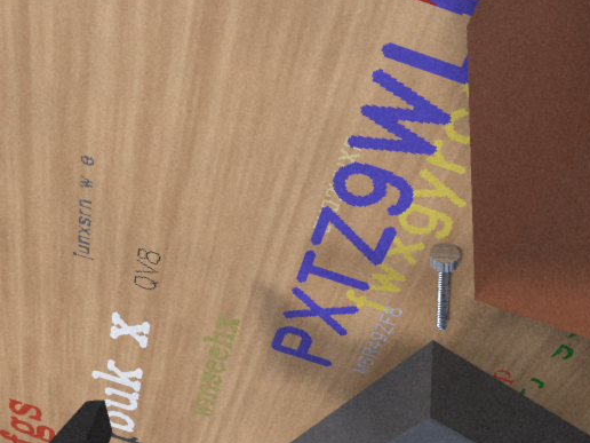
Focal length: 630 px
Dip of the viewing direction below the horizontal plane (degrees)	49°
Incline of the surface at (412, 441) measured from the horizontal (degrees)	0°
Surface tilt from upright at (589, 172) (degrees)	90°
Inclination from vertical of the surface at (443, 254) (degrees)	0°
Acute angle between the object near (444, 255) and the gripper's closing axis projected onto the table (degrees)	87°
